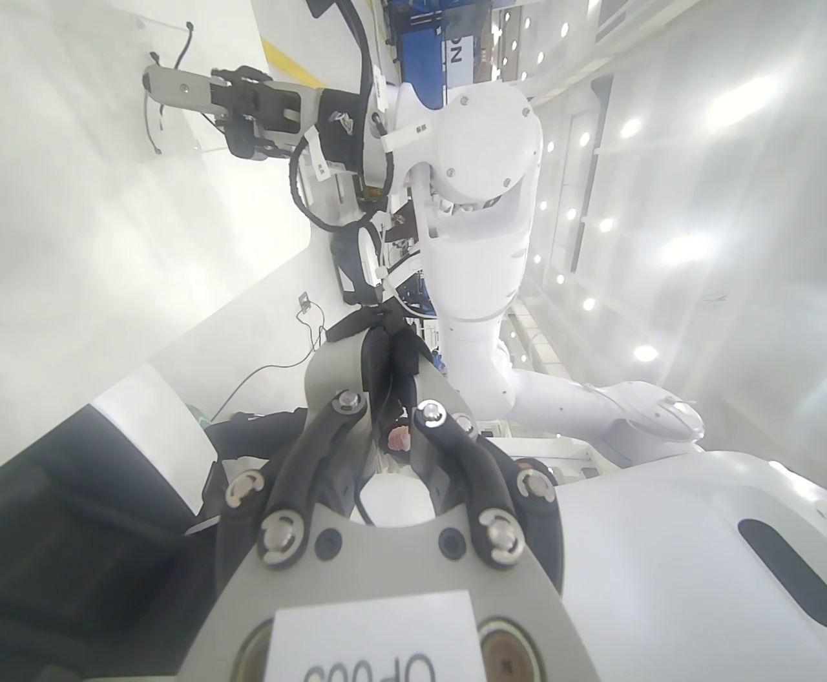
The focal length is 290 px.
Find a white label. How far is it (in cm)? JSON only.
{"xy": [423, 638], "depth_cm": 4.8}
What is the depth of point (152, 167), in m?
0.273
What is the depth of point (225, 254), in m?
0.360
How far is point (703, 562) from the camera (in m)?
0.237
